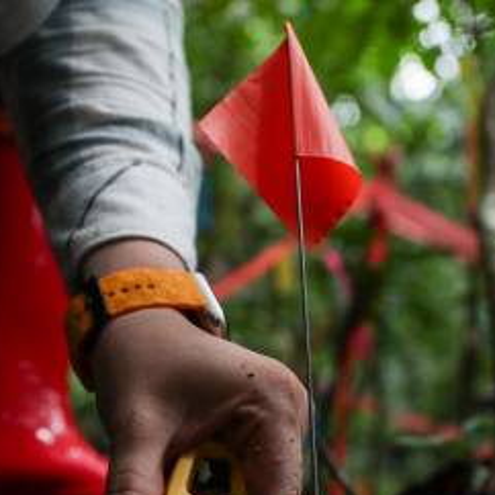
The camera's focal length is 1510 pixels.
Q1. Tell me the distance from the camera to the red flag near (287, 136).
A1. 0.737 meters

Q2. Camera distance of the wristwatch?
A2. 0.757 meters

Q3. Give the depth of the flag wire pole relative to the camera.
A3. 0.697 meters

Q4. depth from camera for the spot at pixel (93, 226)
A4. 0.801 meters

